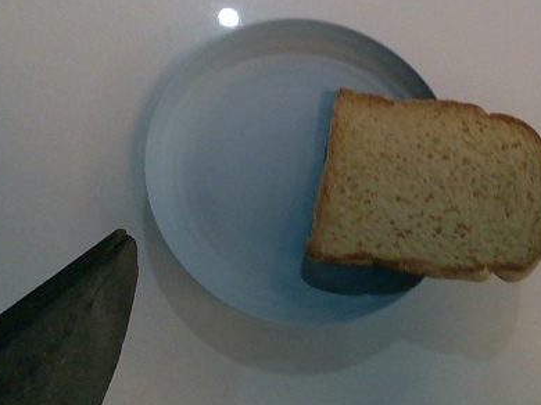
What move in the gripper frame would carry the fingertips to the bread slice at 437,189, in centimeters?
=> right: 6.7 centimetres, then down: 12.2 centimetres, then forward: 19.3 centimetres
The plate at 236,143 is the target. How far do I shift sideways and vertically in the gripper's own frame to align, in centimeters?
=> left: 5.7 centimetres, then down: 11.4 centimetres
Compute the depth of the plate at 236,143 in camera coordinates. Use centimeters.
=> 36.0 centimetres
